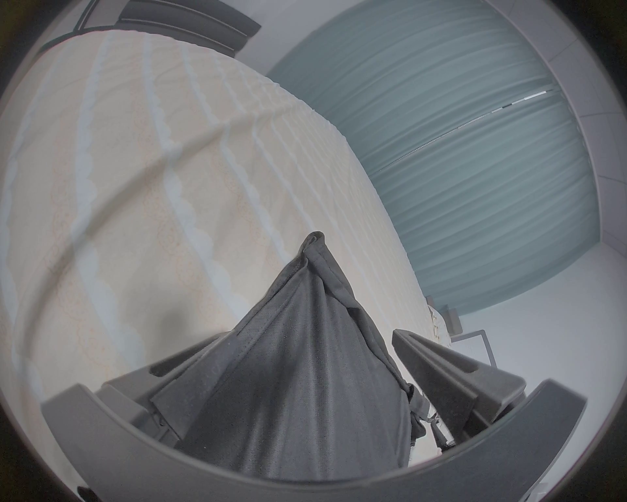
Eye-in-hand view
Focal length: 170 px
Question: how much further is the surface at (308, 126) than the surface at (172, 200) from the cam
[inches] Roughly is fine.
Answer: 14 inches

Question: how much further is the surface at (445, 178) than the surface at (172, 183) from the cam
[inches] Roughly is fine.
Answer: 39 inches

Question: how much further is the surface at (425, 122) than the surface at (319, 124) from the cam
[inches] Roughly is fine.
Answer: 15 inches

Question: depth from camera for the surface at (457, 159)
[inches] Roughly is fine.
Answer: 39 inches

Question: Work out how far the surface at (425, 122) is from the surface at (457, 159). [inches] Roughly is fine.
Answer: 16 inches

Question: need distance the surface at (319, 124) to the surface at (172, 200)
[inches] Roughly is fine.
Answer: 28 inches

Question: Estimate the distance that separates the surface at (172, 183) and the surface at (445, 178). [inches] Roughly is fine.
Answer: 64 inches

